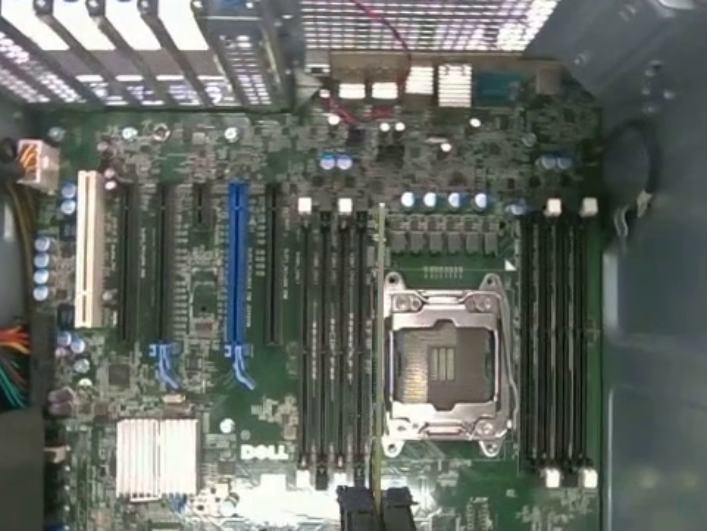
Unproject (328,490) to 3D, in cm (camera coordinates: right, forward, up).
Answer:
(-1.4, 31.8, -12.6)

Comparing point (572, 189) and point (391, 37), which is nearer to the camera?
point (391, 37)

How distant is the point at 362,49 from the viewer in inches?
11.79

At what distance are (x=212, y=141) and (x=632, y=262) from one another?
0.24 meters

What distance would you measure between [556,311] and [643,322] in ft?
0.16

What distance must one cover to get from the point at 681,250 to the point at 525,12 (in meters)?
0.13

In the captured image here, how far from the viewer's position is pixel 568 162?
0.33 meters

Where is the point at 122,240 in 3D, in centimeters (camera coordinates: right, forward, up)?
(-12.9, 32.2, 1.4)

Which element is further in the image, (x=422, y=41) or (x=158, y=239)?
(x=158, y=239)

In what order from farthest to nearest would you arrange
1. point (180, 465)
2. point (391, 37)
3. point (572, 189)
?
point (572, 189), point (180, 465), point (391, 37)

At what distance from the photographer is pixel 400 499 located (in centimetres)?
13.1

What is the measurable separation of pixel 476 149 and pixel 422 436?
16.6 cm

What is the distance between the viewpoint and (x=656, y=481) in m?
0.27

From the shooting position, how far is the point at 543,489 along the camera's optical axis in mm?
322

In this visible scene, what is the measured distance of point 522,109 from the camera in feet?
1.11

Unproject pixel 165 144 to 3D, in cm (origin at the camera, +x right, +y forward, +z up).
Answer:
(-10.8, 33.3, 6.9)

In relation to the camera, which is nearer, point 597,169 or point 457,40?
point 457,40

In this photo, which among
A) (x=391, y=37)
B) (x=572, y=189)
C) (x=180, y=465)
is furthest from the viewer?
(x=572, y=189)

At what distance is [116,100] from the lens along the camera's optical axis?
0.32 m

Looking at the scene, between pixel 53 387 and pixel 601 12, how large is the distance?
32.9 cm

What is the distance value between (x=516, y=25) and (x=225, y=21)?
13.5cm

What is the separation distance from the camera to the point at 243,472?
319 mm

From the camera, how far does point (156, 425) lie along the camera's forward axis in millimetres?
314
